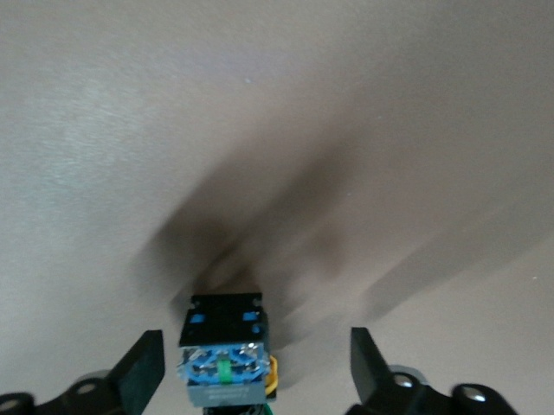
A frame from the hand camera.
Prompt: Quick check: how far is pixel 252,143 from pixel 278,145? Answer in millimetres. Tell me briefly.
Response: Pixel 278,145 lies at a distance from pixel 252,143 of about 9 millimetres.

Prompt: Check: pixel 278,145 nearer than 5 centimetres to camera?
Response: no

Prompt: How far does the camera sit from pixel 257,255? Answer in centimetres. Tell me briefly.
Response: From where the picture was taken, pixel 257,255 is about 14.2 centimetres away.

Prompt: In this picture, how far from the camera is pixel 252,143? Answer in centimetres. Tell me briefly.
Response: Looking through the camera, pixel 252,143 is about 12.0 centimetres away.

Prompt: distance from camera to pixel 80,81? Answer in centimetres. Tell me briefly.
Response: The estimated depth of pixel 80,81 from the camera is 10.7 centimetres.

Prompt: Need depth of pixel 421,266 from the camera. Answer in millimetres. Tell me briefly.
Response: The estimated depth of pixel 421,266 from the camera is 150 millimetres.

